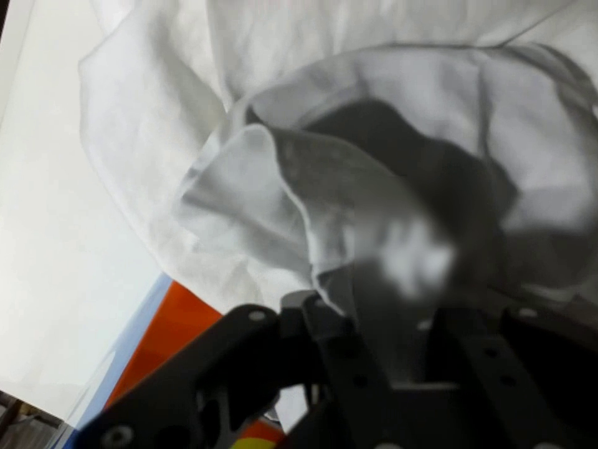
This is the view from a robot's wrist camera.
The spot at pixel (6, 181) appears at a camera distance of 13 in.
The range from the camera to the spot at pixel (66, 376) is 17 in.
The z-distance from the camera to the spot at pixel (70, 153) is 12 in.
The depth of the spot at pixel (71, 55) is 10 in.
Between the spot at pixel (66, 376) and the spot at pixel (6, 181), the distance is 9 in.
The depth of the spot at pixel (11, 105) is 11 in.
The distance from the camera to the spot at pixel (76, 223) is 13 in.
